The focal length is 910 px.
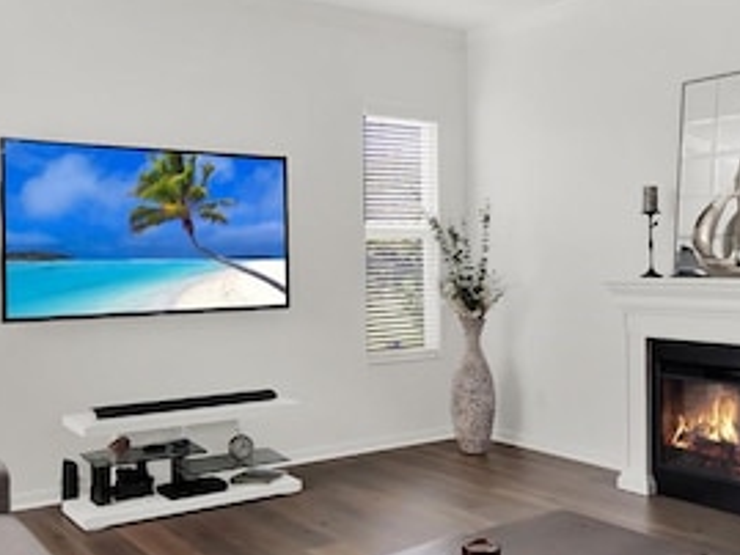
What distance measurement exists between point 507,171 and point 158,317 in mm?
2437

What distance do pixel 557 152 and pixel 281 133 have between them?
66.4 inches

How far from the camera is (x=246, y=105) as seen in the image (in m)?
5.24

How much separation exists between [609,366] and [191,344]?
2386 millimetres

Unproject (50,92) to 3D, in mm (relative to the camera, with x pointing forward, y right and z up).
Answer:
(4632, -1618, 950)

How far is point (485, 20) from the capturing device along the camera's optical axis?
590 centimetres

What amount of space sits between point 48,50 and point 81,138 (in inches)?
18.4

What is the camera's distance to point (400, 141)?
19.6 feet

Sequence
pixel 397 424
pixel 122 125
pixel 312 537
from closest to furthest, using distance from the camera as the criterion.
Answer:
pixel 312 537
pixel 122 125
pixel 397 424

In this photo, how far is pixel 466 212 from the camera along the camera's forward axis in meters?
6.18

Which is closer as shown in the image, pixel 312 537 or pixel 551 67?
pixel 312 537

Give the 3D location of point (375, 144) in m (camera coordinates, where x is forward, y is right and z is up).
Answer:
(5.85, 0.04, 0.87)

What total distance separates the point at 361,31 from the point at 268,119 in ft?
2.99

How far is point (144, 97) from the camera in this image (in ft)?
16.1

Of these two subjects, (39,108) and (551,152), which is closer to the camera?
(39,108)

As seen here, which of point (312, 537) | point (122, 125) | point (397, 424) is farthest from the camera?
point (397, 424)

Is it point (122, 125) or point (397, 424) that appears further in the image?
point (397, 424)

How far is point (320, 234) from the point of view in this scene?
5540 mm

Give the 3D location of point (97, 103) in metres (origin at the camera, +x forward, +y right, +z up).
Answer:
(4.76, -1.42, 0.92)

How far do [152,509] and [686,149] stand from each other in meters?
3.25

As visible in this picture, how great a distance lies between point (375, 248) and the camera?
5.86 metres

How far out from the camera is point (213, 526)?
4210mm

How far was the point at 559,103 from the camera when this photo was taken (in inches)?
216
